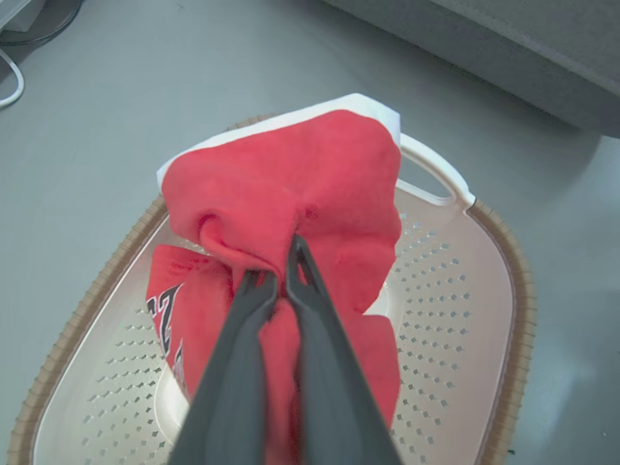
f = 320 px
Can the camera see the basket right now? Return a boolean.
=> true
